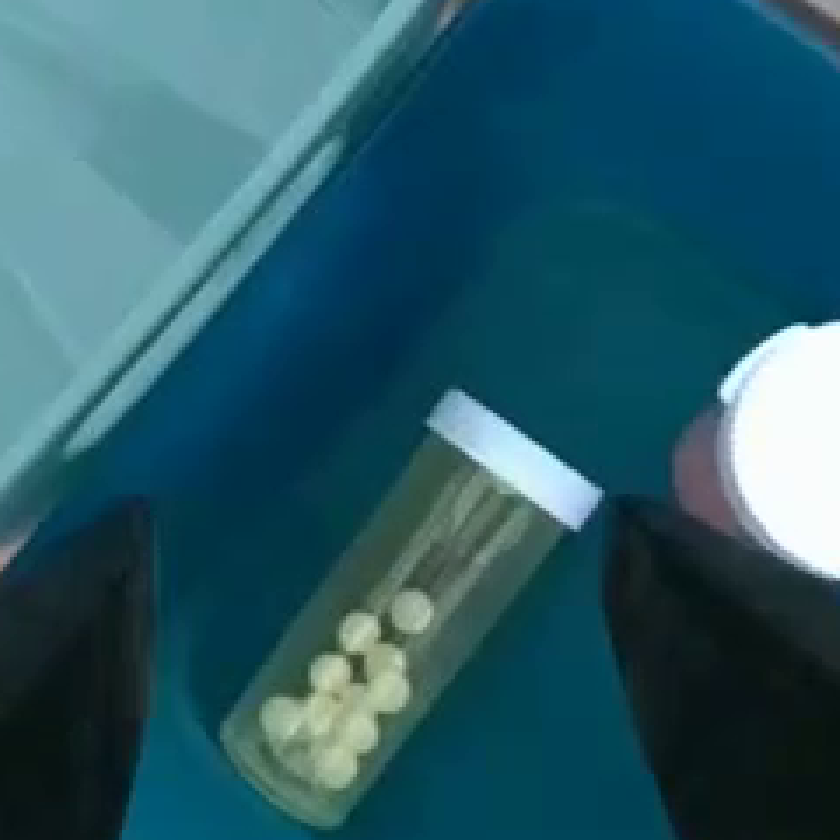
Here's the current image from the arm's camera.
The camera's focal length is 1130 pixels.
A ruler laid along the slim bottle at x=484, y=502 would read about 63 mm.
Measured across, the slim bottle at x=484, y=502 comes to 23 mm.
